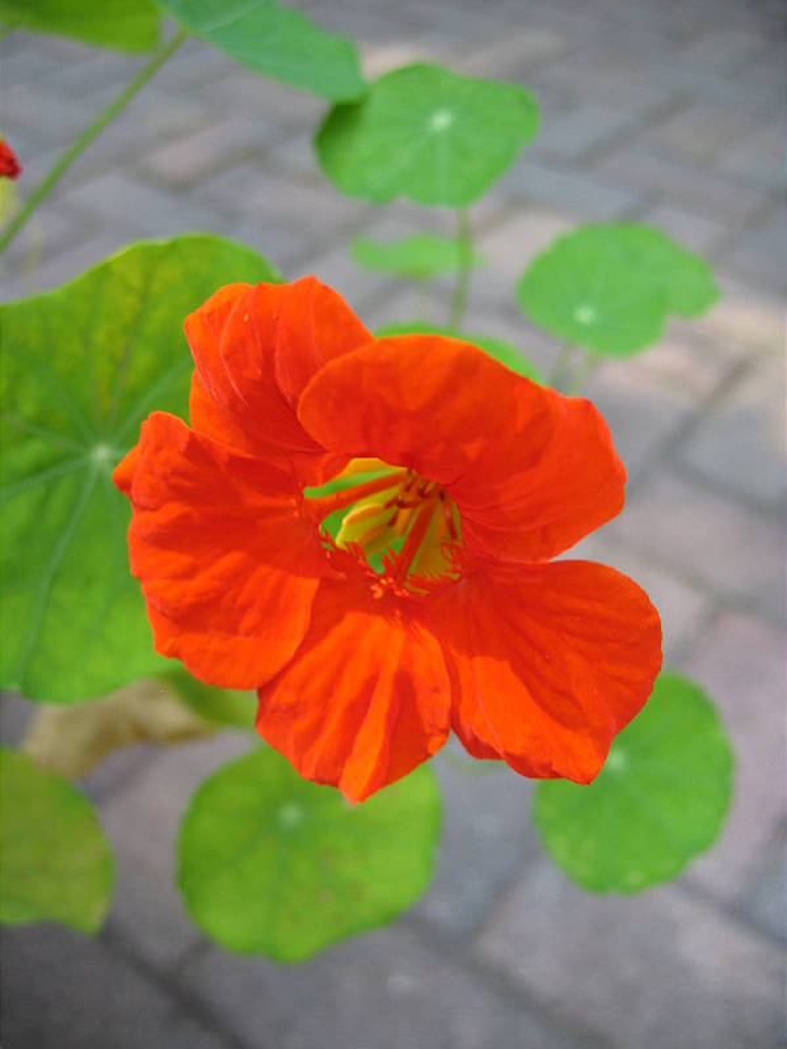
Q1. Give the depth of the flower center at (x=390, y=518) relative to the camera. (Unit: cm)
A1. 19.8 cm

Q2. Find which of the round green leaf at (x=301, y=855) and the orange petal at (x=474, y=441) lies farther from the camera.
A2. The round green leaf

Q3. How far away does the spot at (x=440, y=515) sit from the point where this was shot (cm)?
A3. 19.3 cm

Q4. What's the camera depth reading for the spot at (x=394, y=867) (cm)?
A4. 26.8 cm

